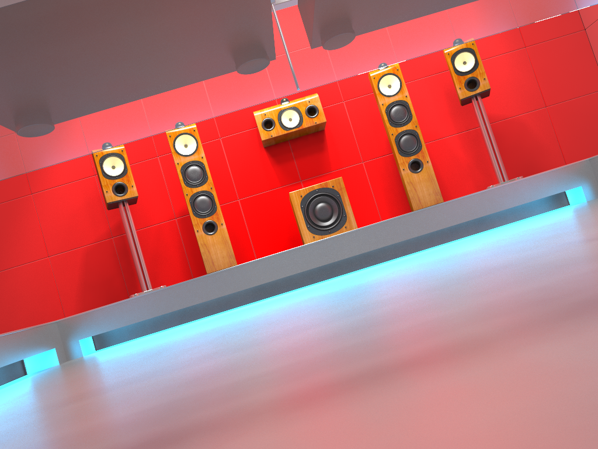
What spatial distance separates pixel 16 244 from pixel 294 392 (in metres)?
3.87

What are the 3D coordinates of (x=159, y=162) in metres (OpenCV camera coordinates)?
(-1.07, -0.47, 3.99)

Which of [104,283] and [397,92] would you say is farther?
[104,283]

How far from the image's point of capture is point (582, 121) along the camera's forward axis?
4.03 m

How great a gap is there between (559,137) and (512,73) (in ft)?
2.00

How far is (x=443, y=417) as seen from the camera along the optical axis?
17.9 inches

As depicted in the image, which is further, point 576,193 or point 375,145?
point 375,145

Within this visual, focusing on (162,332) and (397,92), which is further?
(397,92)

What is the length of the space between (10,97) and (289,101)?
10.7 ft

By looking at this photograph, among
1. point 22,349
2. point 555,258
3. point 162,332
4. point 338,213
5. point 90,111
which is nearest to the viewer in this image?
point 90,111

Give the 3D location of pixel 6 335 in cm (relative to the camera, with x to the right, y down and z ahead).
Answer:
(-145, 55, 257)

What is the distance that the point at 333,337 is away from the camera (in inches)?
41.5

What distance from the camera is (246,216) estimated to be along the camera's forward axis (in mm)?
3958

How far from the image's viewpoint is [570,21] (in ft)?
13.4

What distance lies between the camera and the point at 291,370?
0.85 metres

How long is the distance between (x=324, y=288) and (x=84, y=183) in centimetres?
233

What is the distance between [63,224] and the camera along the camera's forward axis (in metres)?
3.94

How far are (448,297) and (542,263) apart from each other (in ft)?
0.84

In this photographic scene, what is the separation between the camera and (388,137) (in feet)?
12.2

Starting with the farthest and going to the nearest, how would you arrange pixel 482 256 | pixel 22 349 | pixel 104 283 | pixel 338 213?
pixel 104 283 → pixel 338 213 → pixel 22 349 → pixel 482 256

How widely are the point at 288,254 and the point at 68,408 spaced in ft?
6.69

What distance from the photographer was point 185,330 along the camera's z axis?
261cm

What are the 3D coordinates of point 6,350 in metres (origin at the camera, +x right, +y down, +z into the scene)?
(-1.43, 0.61, 2.53)
